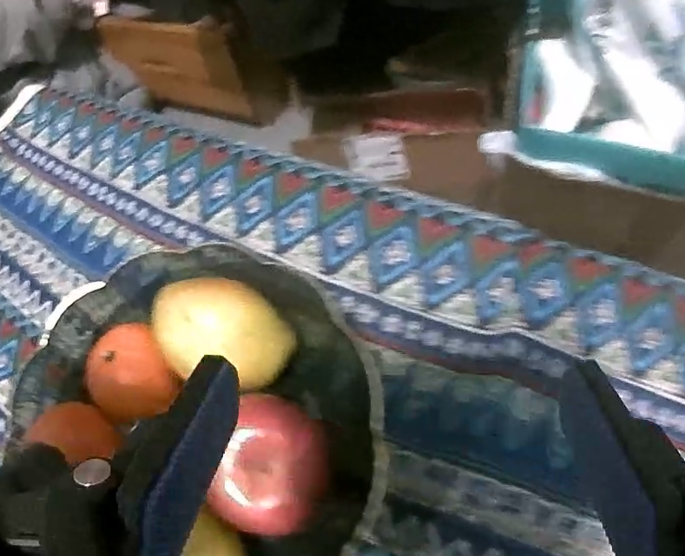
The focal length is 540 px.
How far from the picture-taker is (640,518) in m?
0.067

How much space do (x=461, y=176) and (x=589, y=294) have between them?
378 mm

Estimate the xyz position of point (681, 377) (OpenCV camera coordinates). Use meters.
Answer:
(0.190, 0.061, 0.257)

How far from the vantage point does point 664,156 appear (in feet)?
1.163

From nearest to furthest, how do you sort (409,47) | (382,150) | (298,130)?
(382,150)
(409,47)
(298,130)

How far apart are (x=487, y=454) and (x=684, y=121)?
1.153 ft

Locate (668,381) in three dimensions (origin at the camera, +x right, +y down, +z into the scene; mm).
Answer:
(181, 62, 258)

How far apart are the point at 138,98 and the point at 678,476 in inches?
40.73

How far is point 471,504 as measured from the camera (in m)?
0.240

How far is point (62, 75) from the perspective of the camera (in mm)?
794

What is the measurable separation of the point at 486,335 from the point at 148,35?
794mm

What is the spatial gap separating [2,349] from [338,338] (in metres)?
0.293

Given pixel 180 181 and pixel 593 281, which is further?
pixel 180 181

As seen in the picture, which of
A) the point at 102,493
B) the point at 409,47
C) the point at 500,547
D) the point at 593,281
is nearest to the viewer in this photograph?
the point at 102,493

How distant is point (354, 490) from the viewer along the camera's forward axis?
0.238 metres

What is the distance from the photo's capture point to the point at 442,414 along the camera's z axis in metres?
0.283

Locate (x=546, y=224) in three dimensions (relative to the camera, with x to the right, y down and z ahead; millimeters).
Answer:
(194, -50, 483)

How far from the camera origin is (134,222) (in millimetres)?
398

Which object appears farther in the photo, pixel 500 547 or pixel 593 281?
pixel 593 281

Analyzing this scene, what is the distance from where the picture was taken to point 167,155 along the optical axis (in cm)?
40.7

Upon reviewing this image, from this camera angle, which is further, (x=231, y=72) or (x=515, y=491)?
(x=231, y=72)

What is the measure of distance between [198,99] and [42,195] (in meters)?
0.517

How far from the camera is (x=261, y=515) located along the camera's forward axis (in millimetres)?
235
